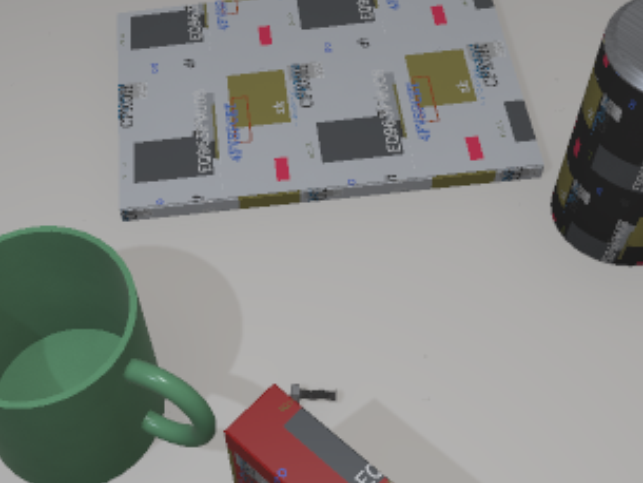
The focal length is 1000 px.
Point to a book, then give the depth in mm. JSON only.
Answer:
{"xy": [317, 98], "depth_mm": 567}

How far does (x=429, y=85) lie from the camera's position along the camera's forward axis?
1.873ft

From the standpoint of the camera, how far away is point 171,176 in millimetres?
535

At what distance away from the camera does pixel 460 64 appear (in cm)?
58.0

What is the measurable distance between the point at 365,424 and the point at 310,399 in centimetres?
2.7

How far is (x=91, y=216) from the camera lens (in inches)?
20.97

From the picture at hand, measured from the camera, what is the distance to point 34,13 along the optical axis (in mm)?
624

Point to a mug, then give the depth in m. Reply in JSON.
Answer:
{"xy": [45, 344], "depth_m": 0.482}

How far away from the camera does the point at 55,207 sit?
1.758 feet

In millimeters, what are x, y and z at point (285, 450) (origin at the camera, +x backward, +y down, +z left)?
(-367, 77, 13)

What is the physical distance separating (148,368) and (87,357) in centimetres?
9.7

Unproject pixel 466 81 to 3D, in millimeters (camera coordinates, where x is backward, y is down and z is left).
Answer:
(-572, -88, -79)

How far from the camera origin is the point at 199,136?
0.551 metres

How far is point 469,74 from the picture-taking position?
57.5 centimetres
